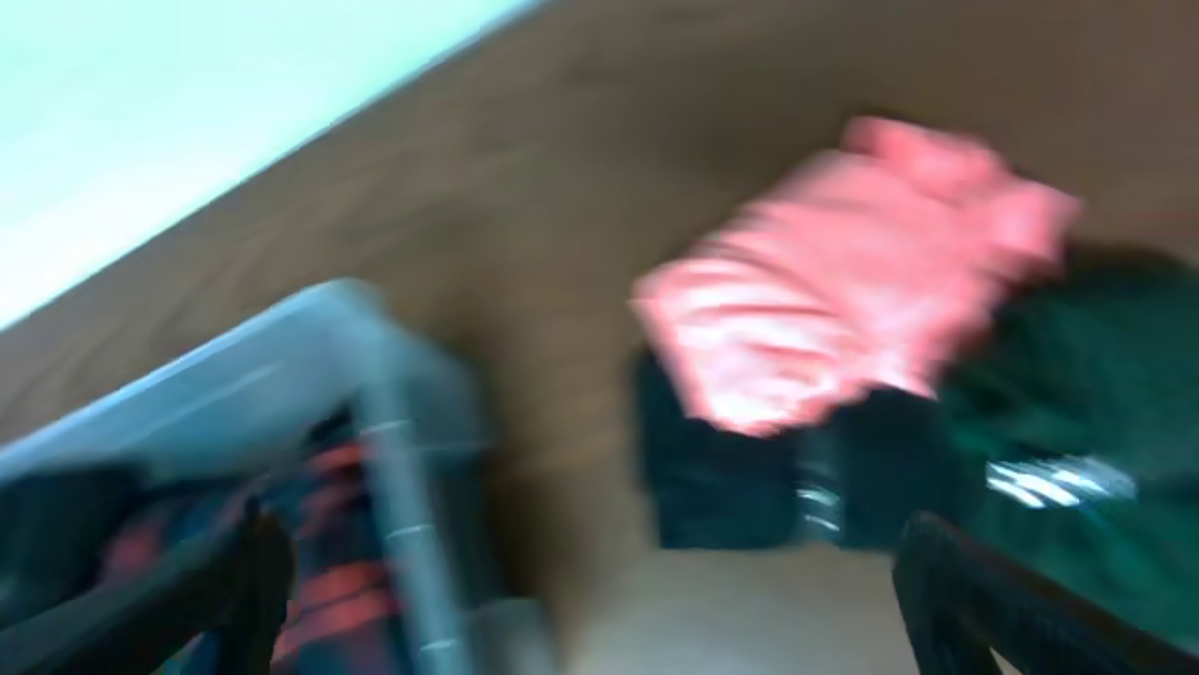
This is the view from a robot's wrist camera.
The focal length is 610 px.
1. How long is it, the pink garment at column 827, row 300? [cm]
22.9
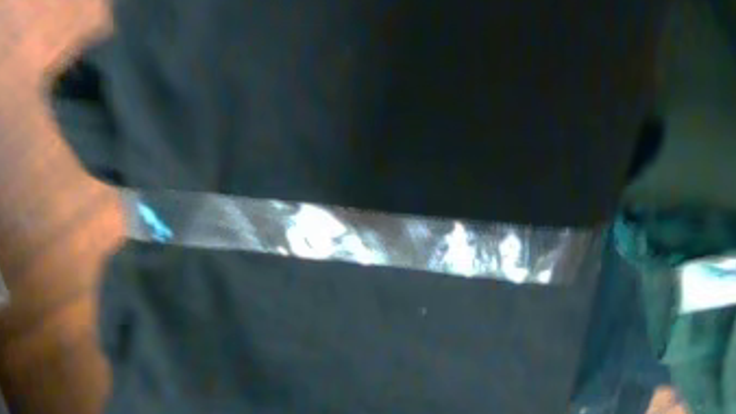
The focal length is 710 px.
2. How long is it, the glossy tape strip at column 205, row 221? [cm]
10.7
